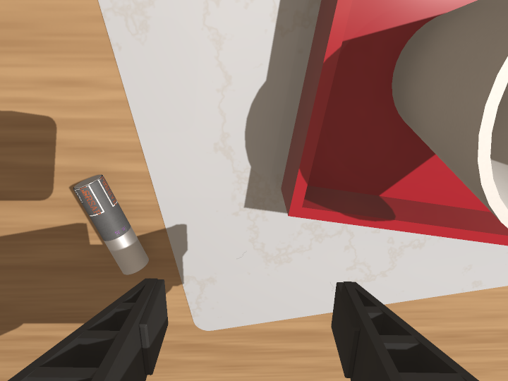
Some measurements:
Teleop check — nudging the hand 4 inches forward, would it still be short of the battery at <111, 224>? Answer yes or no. no
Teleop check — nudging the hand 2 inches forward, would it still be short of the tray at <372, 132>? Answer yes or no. yes
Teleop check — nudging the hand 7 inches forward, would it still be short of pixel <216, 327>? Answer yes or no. no
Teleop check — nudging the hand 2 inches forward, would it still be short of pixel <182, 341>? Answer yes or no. yes
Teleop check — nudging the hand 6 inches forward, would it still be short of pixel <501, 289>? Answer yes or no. no
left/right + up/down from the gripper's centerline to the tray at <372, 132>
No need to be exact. right: 2 inches, up: 1 inch
